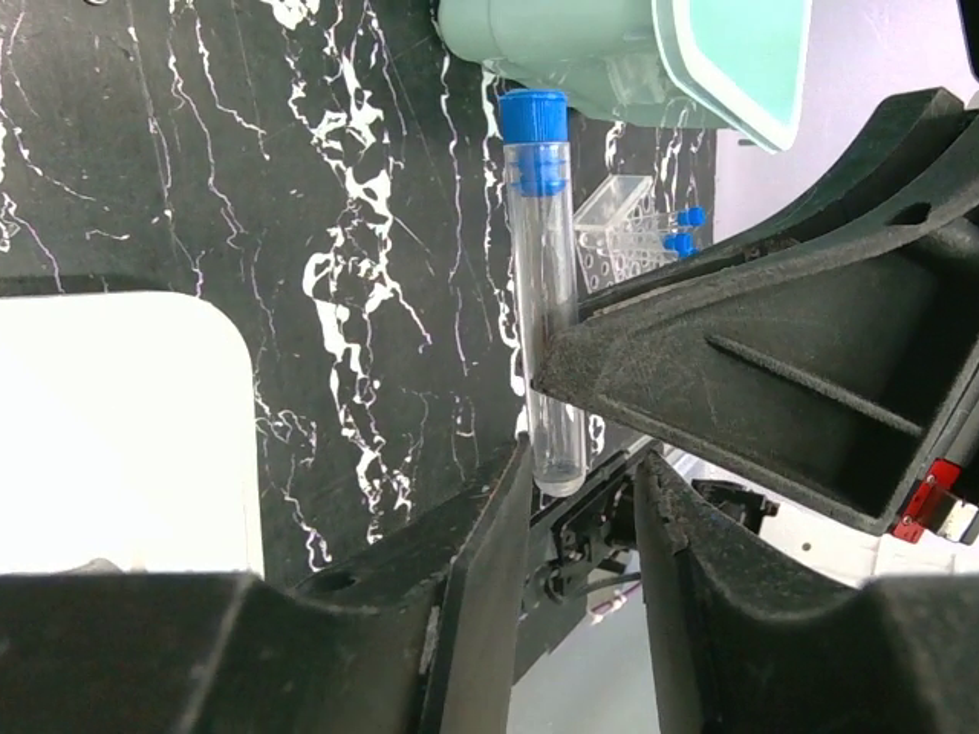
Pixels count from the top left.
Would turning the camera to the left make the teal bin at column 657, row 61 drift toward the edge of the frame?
yes
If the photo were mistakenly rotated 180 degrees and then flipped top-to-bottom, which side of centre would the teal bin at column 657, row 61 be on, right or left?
left
